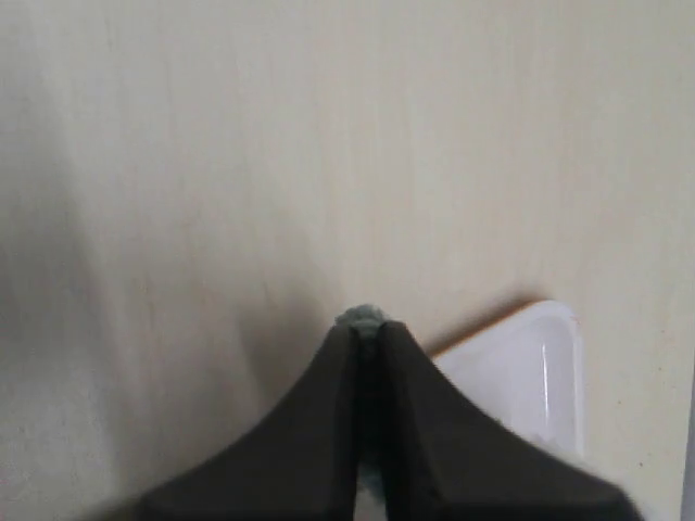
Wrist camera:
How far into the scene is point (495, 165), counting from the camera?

about 212 millimeters

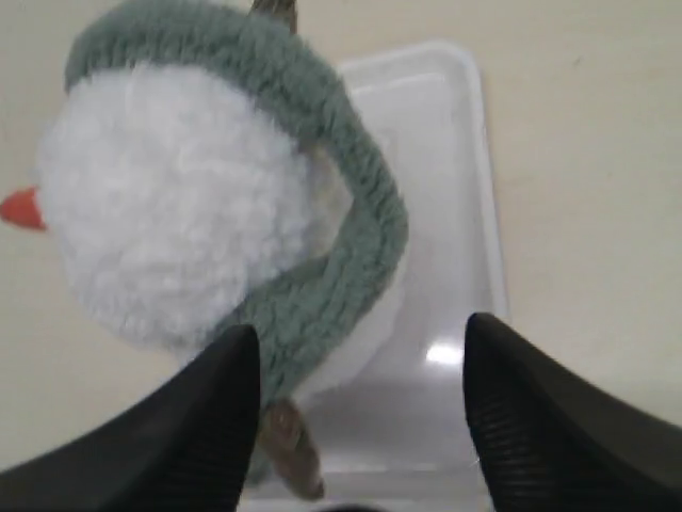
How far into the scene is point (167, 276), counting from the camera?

about 162 millimeters

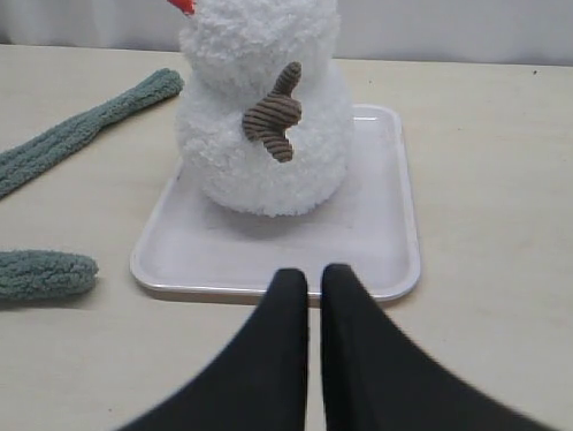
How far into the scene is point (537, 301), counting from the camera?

about 365 millimeters

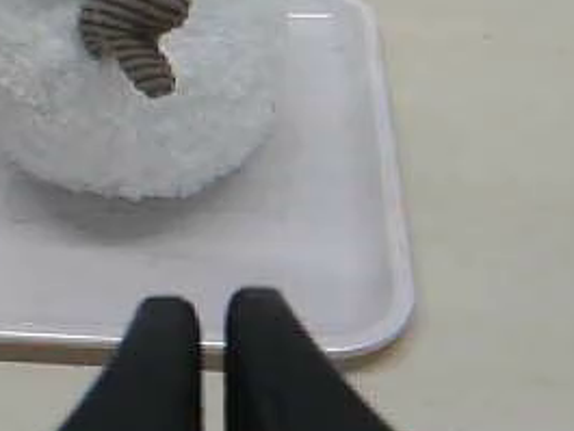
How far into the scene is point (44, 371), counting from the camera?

about 363 millimeters

